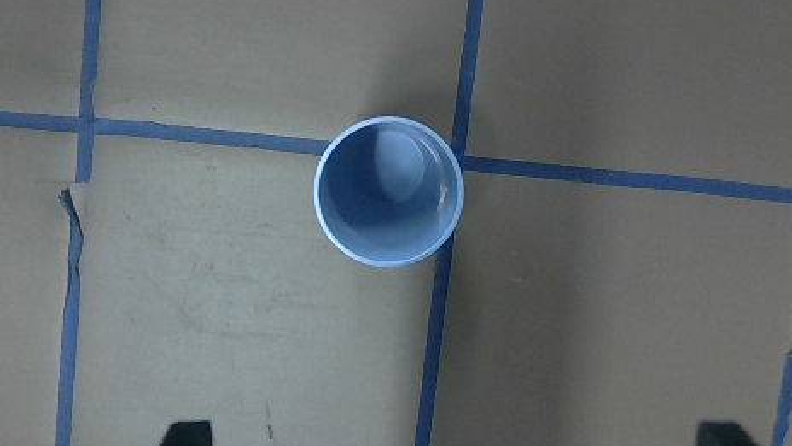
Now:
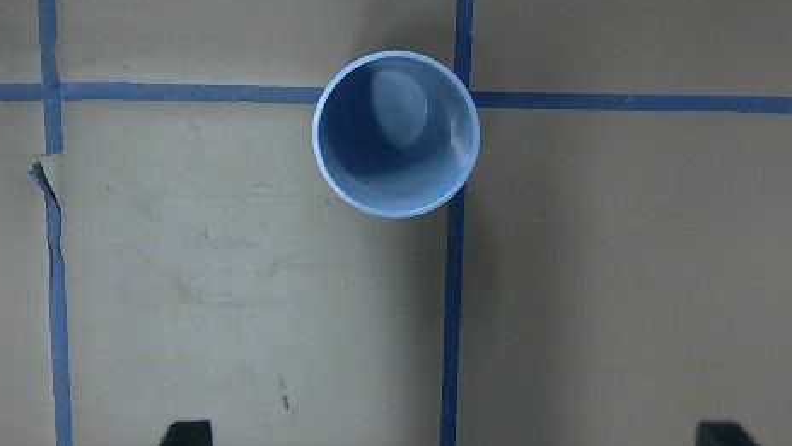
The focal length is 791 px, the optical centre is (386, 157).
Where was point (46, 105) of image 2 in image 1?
[80, 137]
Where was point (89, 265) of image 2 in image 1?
[102, 286]
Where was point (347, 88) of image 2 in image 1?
[349, 146]
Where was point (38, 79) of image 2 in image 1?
[75, 113]
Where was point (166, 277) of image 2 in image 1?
[171, 303]
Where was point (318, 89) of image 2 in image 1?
[325, 143]
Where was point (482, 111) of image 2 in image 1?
[473, 176]
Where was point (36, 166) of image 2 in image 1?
[65, 192]
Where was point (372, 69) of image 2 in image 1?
[375, 130]
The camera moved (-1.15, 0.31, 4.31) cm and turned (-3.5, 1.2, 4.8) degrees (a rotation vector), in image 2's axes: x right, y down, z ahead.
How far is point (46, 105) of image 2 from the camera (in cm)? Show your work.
In image 1: (80, 137)
Lens distortion: small
Corrected for the turn = (80, 137) rotated by (3.5, -1.2, -4.8) degrees = (57, 115)
Disparity in x = 57 - 46 = 11 px
Pixels from centre = 57 - 386 = -329 px
Depth = (focal length * move right - pixels from centre * move ahead) / disparity = (791 * (-1.15) - (-329) * 4.31) / 11 = (-909.65 - (-1417.99)) / 11 = 508.34 / 11 = 46.2 cm
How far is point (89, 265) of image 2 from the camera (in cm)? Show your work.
In image 1: (102, 286)
Lens distortion: small
Corrected for the turn = (102, 286) rotated by (3.5, -1.2, -4.8) degrees = (96, 262)
Disparity in x = 96 - 89 = 7 px, too small to triangulate
Depth: about 48.3 cm
